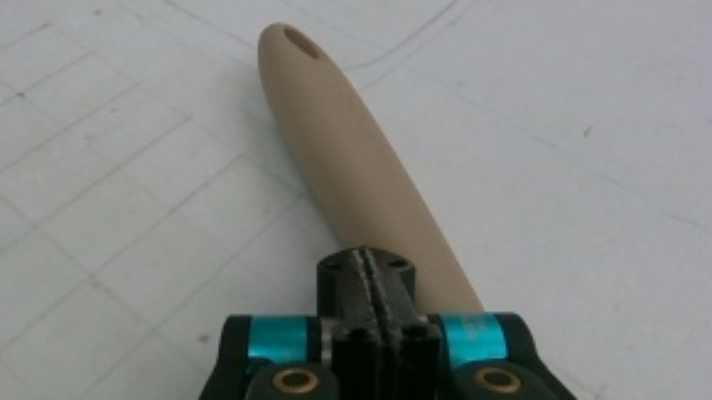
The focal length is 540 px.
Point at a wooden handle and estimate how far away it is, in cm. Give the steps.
Location: (344, 155)
Edge pixels: (319, 200), (395, 156)
Apparent size = √((395 − 319)² + (200 − 156)²) = 88 px
True size ≈ 1.7 cm
Depth = focal length × true size ÷ apparent size = 540 × 1.7 ÷ 88 = 10.4 cm
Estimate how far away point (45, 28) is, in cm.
15.5
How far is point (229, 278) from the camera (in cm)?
11.6
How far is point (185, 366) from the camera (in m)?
0.105
